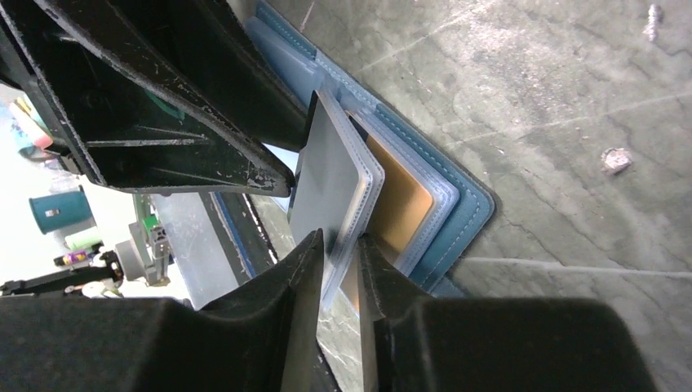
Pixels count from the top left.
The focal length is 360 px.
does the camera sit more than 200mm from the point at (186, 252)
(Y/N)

Y

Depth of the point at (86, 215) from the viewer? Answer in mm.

2339

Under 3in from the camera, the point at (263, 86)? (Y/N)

N

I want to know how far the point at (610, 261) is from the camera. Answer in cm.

9.0

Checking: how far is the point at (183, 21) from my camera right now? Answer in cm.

15.1

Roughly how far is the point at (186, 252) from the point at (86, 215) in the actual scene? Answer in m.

2.311

